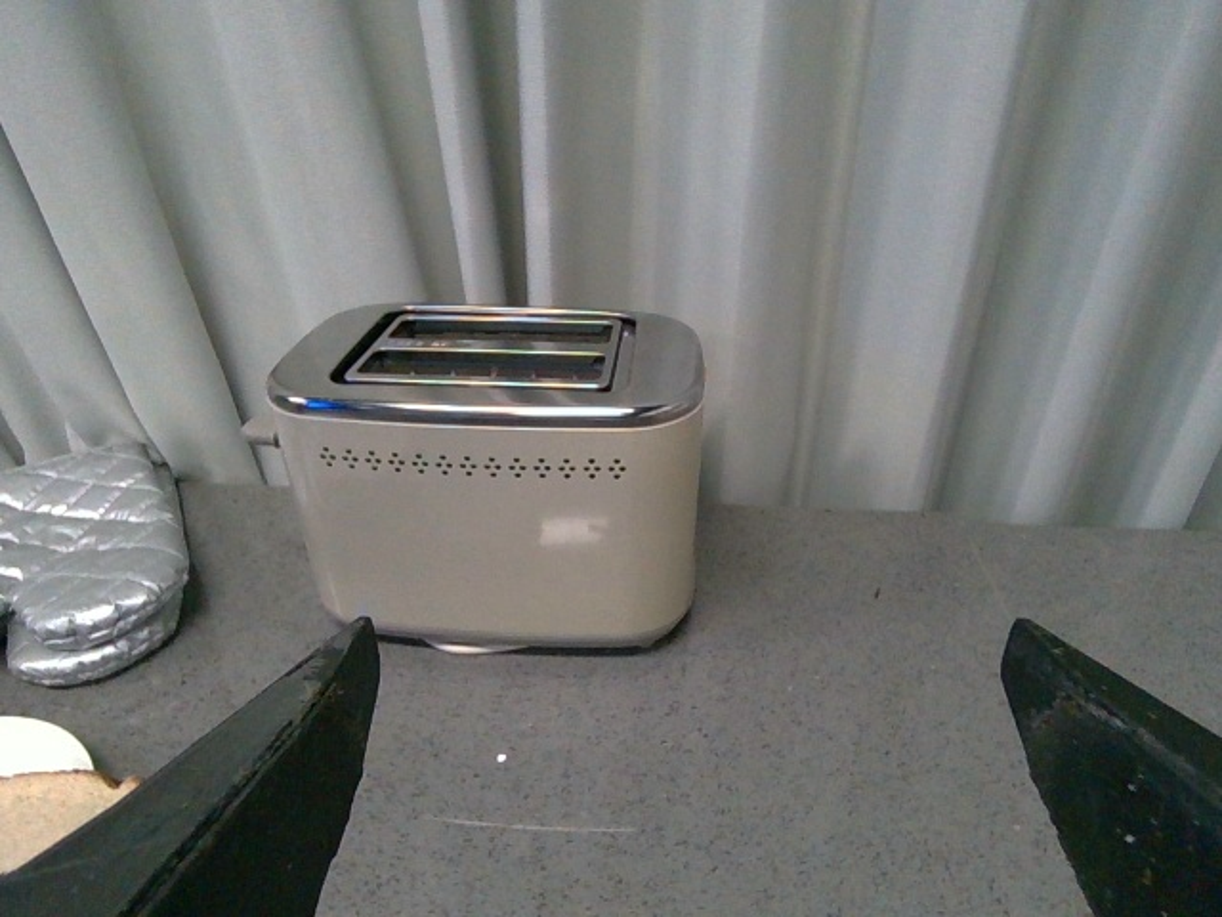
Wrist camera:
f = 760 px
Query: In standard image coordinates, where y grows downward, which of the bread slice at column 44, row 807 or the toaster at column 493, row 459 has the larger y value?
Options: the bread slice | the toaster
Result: the bread slice
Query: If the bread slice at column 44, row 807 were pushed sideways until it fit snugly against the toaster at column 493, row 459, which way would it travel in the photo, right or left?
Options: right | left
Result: right
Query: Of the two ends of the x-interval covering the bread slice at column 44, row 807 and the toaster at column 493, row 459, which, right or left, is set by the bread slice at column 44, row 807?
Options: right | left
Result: left
